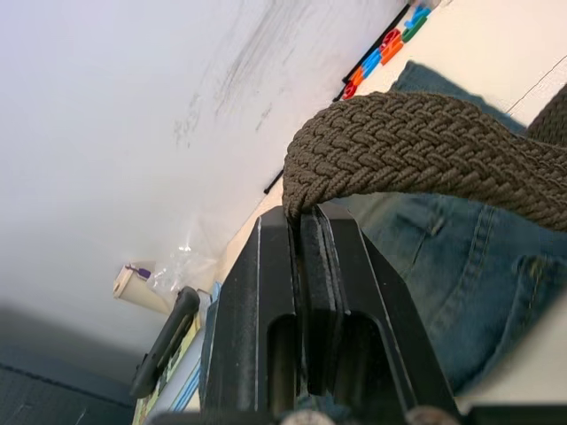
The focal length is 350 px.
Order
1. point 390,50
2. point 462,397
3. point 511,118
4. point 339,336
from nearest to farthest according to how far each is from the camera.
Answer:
1. point 339,336
2. point 462,397
3. point 511,118
4. point 390,50

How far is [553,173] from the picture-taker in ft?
0.296

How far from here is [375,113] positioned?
80mm

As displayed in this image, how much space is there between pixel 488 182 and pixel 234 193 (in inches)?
27.48

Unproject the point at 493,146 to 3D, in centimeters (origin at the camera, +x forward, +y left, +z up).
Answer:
(8.1, -5.0, 1.5)

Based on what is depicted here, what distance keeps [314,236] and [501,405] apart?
0.042 m

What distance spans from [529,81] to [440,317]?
20.2 centimetres

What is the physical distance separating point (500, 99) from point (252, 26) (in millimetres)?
463

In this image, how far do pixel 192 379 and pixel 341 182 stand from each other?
547 mm

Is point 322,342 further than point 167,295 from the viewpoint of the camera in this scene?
No

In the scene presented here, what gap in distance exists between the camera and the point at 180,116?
0.673m

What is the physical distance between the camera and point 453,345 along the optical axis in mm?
202

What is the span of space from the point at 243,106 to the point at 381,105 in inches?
24.98

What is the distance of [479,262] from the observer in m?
0.216

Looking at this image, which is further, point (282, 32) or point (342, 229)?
point (282, 32)

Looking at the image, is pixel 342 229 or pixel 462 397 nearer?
pixel 342 229

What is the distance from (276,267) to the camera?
0.216ft

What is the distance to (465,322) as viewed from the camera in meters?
0.203

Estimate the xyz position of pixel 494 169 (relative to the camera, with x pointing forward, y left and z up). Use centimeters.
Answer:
(8.1, -5.0, 0.9)

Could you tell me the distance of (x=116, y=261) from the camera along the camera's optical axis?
0.819 meters

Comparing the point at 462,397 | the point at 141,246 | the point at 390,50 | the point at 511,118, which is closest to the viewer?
the point at 462,397

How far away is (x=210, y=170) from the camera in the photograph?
0.736 m

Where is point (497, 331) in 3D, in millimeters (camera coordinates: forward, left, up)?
(185, -116, -66)
